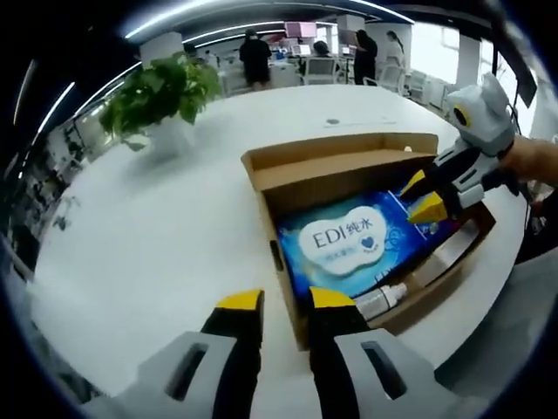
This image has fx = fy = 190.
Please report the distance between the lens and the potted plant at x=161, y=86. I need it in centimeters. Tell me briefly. The depth of the potted plant at x=161, y=86 is 27.7 cm.
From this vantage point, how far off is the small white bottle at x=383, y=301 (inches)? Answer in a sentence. The depth of the small white bottle at x=383, y=301 is 6.0 in.
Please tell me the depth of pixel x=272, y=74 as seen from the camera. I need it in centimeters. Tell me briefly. Pixel x=272, y=74 has a depth from the camera of 234.6 cm.
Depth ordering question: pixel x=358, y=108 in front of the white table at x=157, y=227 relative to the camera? No
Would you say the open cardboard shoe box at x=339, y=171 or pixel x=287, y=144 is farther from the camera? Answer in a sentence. Of the two, the open cardboard shoe box at x=339, y=171 and pixel x=287, y=144, the farther is pixel x=287, y=144.
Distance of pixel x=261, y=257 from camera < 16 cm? No
